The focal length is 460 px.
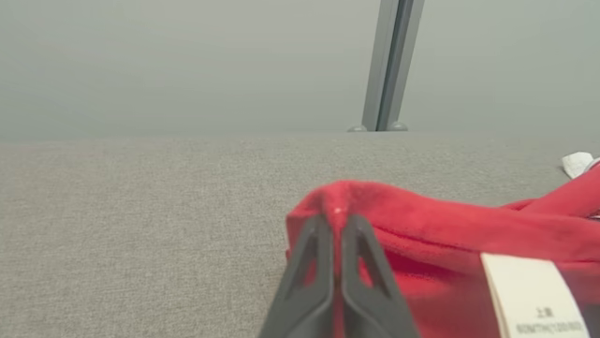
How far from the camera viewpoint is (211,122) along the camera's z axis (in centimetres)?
70.0

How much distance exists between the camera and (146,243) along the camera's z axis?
0.271m

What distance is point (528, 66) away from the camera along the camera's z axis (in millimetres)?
775

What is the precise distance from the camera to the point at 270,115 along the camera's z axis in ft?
2.357

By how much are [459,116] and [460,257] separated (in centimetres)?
73.4

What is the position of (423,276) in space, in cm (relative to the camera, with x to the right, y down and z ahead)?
(3.4, 3.0, 12.7)

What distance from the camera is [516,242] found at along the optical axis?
127 mm

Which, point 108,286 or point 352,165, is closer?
point 108,286

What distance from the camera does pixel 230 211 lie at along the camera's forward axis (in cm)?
30.3

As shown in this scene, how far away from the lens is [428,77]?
75.5 cm

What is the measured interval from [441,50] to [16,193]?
2.037 ft

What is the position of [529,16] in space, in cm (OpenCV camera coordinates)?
(37.3, -24.9, 72.5)

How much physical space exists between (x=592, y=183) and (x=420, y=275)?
225 millimetres

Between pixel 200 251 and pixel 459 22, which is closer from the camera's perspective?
pixel 200 251

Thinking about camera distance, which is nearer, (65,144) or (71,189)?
(71,189)

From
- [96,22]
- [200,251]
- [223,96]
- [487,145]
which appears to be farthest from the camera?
[223,96]

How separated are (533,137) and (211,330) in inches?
15.49

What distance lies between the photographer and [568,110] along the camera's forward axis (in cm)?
83.8

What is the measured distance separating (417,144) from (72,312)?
30.4 centimetres

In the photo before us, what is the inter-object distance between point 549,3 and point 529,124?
0.226 meters

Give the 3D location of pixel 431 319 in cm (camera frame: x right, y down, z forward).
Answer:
(3.6, 4.2, 12.6)

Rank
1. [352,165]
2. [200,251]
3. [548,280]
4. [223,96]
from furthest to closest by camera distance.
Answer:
1. [223,96]
2. [352,165]
3. [200,251]
4. [548,280]

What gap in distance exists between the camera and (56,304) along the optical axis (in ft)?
0.753
